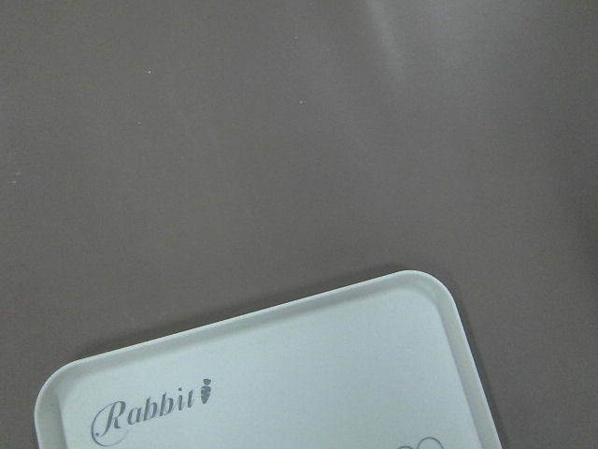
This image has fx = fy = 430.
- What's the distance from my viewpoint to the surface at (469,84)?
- 37.3 centimetres.
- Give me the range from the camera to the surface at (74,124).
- 33.7 centimetres.
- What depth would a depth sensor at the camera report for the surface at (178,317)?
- 32.0 centimetres.
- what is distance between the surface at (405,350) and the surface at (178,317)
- 17.2 centimetres.
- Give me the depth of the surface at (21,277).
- 31.5 centimetres.
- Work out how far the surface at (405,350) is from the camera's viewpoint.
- 32.9 centimetres.
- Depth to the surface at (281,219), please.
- 33.9 centimetres.
